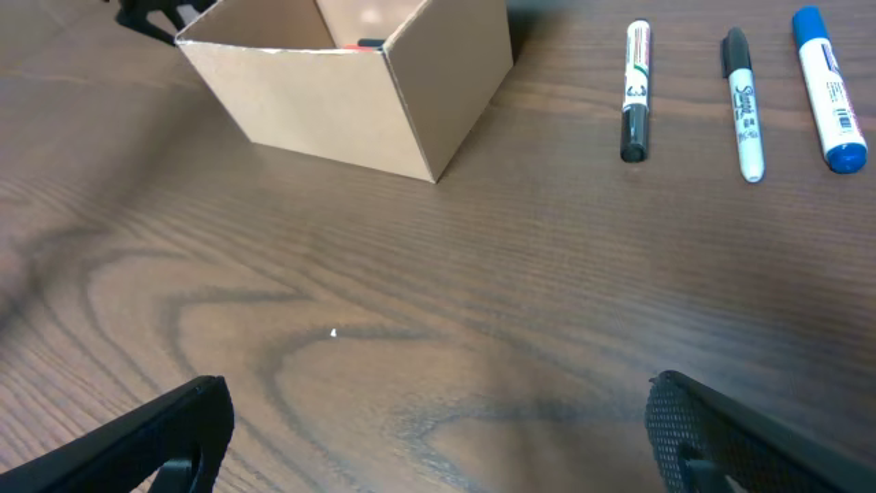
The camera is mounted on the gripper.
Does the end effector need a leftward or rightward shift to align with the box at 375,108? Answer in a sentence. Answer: From the hand's current position, the box at 375,108 is to the left.
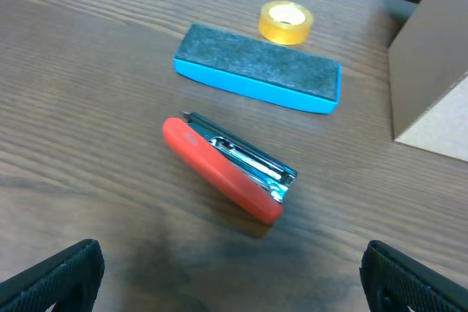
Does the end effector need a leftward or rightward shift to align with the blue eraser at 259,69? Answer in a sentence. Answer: From the hand's current position, the blue eraser at 259,69 is to the right.
